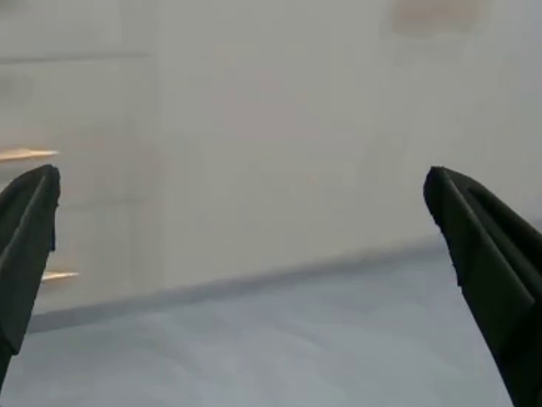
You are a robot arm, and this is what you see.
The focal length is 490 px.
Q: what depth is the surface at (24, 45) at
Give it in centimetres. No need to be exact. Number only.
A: 51
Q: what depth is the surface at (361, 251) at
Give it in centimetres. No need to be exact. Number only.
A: 101
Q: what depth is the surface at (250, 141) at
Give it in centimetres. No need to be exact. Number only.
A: 72
